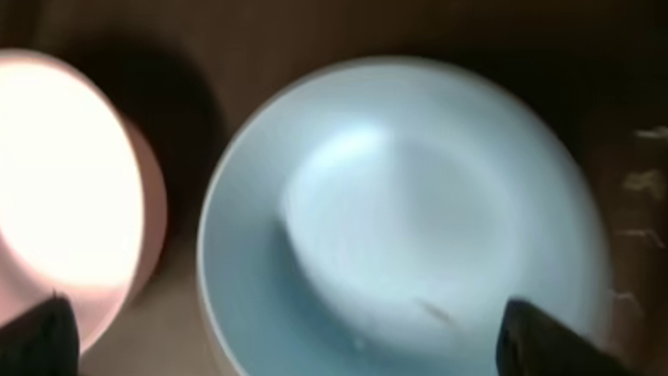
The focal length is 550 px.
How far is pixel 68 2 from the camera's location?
0.240 metres

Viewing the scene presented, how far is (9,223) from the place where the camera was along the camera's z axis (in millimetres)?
238

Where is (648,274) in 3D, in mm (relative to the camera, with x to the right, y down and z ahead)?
(111, 30, 210)

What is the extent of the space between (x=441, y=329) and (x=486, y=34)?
11.4 cm

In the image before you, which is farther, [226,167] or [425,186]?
[425,186]

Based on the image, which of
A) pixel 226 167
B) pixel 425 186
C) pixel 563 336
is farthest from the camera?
pixel 425 186

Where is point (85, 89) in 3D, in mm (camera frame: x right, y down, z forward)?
(-89, -35, 189)

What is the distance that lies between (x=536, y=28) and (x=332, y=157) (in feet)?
0.303

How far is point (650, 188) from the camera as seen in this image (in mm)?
210

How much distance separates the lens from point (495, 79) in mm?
217

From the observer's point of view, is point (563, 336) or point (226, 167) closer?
point (563, 336)

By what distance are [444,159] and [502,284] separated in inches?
1.94

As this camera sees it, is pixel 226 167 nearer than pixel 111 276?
Yes

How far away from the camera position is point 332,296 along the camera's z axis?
0.727ft

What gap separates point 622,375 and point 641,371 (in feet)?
0.523

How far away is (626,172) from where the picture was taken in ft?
0.692

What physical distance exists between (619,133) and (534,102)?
3.1 cm

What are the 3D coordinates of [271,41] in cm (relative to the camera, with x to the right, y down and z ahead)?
(-2.7, -6.2, 22.8)

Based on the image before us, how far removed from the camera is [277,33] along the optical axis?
0.228 metres

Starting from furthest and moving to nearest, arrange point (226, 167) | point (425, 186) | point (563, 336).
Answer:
point (425, 186), point (226, 167), point (563, 336)

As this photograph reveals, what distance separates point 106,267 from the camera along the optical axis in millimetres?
231

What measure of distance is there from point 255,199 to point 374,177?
1.86 inches

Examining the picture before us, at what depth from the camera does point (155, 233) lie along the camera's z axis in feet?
0.680
